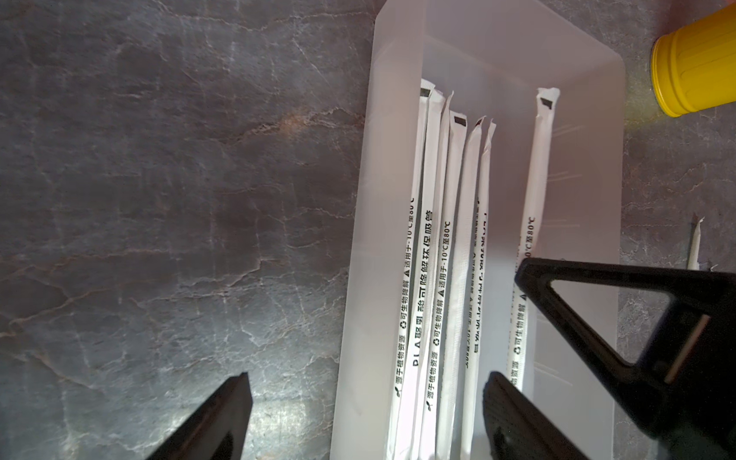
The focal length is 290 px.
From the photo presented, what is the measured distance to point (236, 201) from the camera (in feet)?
0.491

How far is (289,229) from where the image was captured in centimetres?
16.1

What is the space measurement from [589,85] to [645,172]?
0.187m

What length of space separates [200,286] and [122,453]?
0.073 m

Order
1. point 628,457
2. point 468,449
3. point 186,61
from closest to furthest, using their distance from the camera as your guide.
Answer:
point 186,61 → point 468,449 → point 628,457

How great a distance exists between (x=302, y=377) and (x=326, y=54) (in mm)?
176

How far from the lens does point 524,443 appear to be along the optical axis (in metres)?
0.073

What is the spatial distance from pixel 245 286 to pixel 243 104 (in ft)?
0.293

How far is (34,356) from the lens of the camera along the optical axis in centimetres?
11.7

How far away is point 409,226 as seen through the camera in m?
0.128

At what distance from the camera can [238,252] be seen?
0.150 m

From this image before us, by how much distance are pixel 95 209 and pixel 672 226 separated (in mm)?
537

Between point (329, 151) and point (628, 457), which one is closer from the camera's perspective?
point (329, 151)

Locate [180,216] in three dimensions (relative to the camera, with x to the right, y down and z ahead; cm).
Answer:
(-9.1, -0.7, 13.9)

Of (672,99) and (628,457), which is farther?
(672,99)

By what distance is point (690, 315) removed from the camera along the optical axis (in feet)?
0.379

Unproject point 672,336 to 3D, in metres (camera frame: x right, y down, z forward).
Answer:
(0.122, 0.040, 0.119)

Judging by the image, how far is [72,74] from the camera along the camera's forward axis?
12.3cm

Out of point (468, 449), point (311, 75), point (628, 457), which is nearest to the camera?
point (311, 75)

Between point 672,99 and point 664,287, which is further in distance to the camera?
point 672,99

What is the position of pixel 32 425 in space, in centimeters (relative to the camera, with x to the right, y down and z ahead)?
(-13.5, 7.3, 11.7)

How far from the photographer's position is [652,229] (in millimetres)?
334
